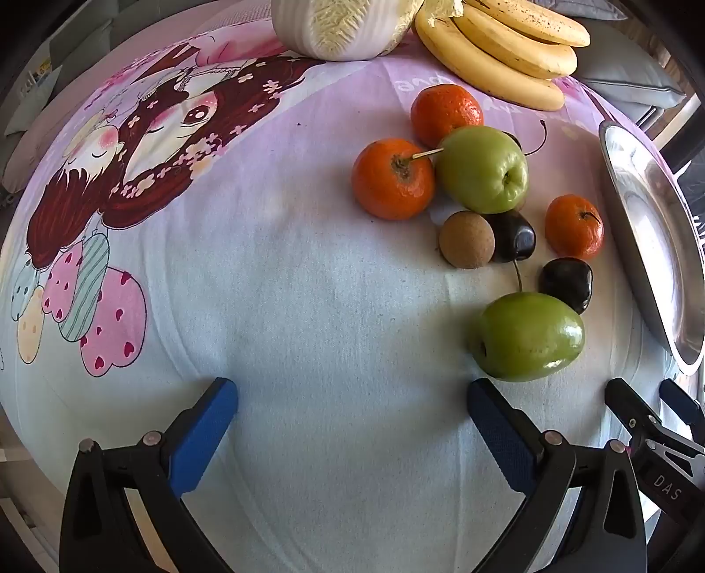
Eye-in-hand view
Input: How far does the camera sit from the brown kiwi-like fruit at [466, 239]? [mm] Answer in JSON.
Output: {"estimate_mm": 98}
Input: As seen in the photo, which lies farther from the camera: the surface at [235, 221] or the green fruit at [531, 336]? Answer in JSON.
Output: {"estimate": "surface at [235, 221]"}
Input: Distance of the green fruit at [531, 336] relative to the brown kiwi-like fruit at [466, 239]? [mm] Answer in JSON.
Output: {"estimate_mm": 45}
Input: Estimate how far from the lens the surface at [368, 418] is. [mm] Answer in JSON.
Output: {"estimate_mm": 95}
